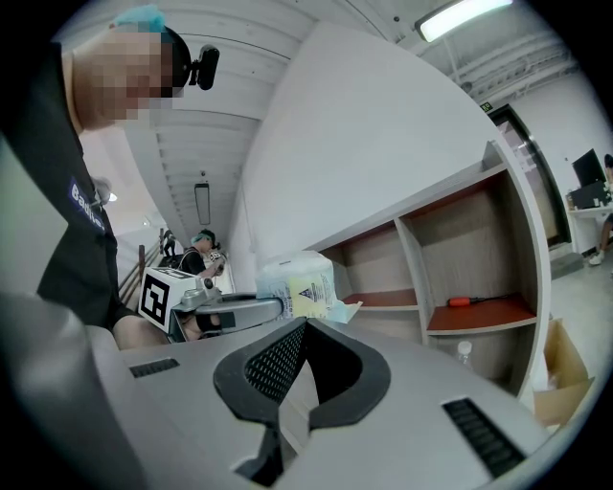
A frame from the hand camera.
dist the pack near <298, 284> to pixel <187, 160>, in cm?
The distance from the pack near <298, 284> to pixel <187, 160> is 222.3 centimeters.
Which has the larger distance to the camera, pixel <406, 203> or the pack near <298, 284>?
As for pixel <406, 203> and the pack near <298, 284>, the farther away is pixel <406, 203>.
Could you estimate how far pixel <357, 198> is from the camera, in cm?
Pixel <357, 198> is at a depth of 50.8 centimeters.
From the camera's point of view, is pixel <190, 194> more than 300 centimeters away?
no
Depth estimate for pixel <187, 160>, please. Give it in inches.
The depth of pixel <187, 160> is 53.3 inches.
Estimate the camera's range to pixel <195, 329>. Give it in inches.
Looking through the camera, pixel <195, 329> is about 5.2 inches away.
